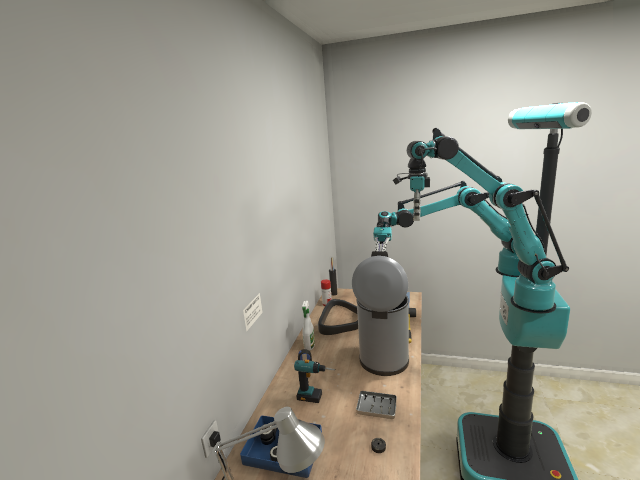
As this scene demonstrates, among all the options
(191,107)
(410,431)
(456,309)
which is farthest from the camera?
(456,309)

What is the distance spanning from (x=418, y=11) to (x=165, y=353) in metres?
2.08

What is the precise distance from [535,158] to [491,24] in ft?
2.97

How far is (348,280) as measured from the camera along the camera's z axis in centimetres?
304.9

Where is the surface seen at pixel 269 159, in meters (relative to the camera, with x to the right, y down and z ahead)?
(-0.241, -0.384, 1.680)

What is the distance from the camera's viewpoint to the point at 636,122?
85.90 inches

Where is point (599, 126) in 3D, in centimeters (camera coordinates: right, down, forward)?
(177.5, -72.1, 223.8)

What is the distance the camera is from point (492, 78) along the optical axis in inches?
91.00

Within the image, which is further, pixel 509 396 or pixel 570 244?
pixel 570 244

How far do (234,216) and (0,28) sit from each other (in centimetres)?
83.9

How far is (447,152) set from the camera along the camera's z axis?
1.28m

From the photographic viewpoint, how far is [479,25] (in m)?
2.24

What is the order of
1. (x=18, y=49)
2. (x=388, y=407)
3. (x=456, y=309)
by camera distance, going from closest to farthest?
(x=18, y=49), (x=388, y=407), (x=456, y=309)

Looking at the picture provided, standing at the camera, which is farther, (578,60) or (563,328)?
(578,60)

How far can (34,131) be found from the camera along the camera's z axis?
26.09 inches

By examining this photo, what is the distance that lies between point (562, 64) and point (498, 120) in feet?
1.50

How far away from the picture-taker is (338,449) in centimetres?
132.2

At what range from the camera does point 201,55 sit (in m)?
1.16

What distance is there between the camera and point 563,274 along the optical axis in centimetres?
256.9

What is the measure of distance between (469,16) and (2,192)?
2445mm

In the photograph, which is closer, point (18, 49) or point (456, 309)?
point (18, 49)

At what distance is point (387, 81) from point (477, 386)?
241.4 cm

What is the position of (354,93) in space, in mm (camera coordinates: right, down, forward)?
(251, -1066, 2566)
